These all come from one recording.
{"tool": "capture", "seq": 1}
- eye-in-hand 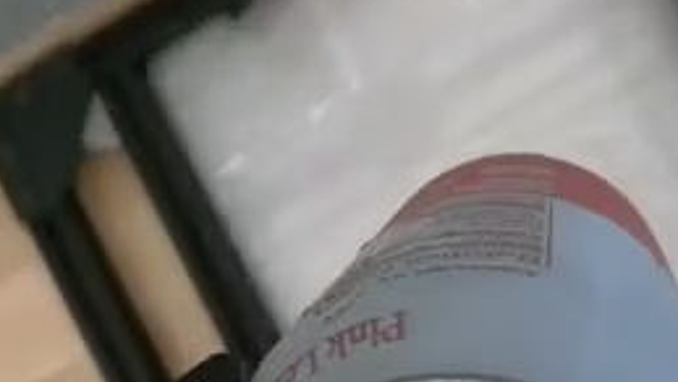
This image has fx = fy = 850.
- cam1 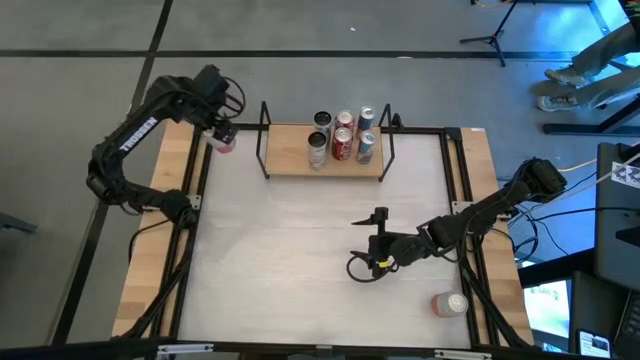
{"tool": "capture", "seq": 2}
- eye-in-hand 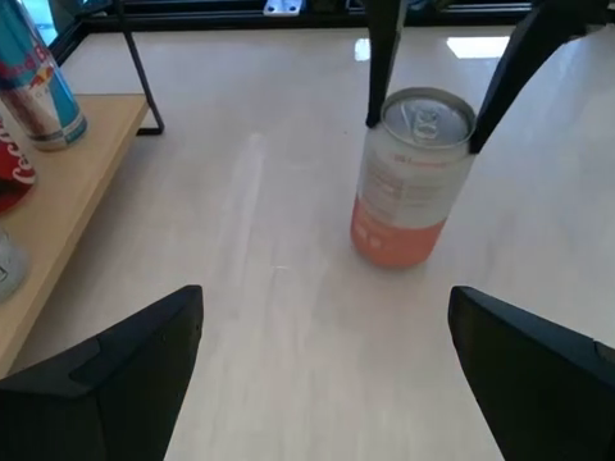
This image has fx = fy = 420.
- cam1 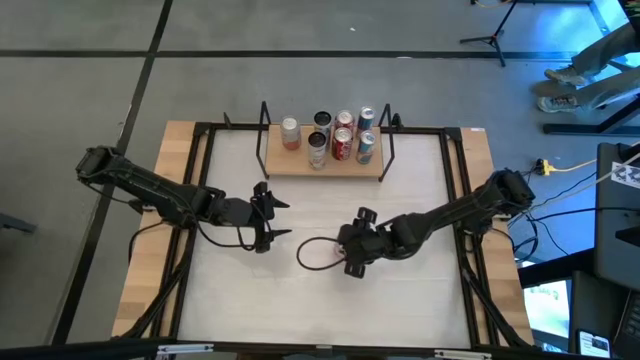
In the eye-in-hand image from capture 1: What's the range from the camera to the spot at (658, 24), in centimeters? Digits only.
33.2
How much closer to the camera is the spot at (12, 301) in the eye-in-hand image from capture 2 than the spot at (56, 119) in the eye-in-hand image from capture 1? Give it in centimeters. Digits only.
9.8
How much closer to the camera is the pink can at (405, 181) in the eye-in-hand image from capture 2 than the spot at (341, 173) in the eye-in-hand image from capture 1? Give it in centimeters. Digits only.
11.0
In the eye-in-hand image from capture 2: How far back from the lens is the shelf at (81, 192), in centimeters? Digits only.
32.4
